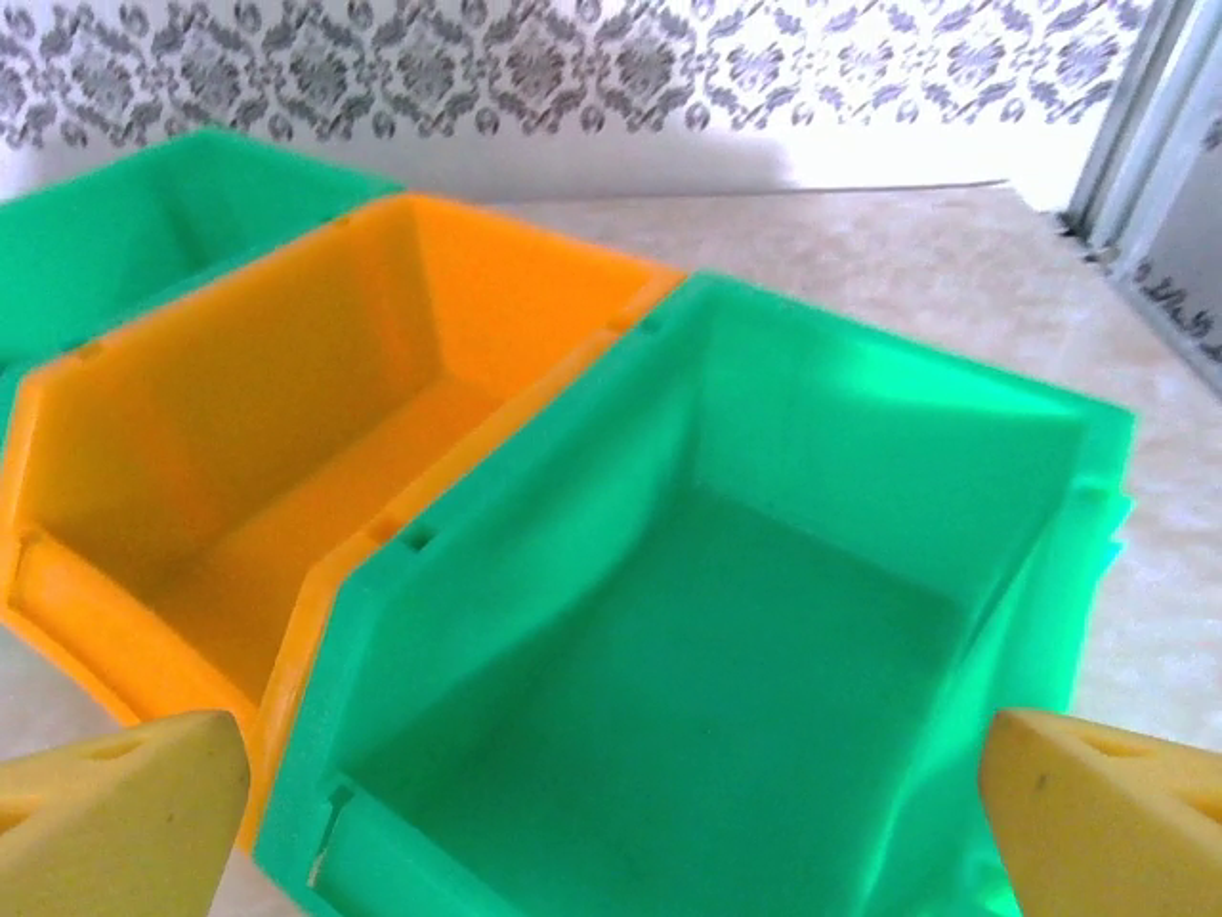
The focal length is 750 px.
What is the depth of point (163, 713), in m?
0.177
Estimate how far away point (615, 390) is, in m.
0.187
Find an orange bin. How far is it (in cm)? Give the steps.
Location: (222, 453)
Edges: (82, 684), (449, 202)
Apparent size = sqrt((449 - 82)^2 + (684 - 202)^2) = 606 px
Real size: about 18.2 cm
Depth = focal length * real size / apparent size = 750 * 18.2 / 606 = 22.5 cm
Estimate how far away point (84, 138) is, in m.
0.427
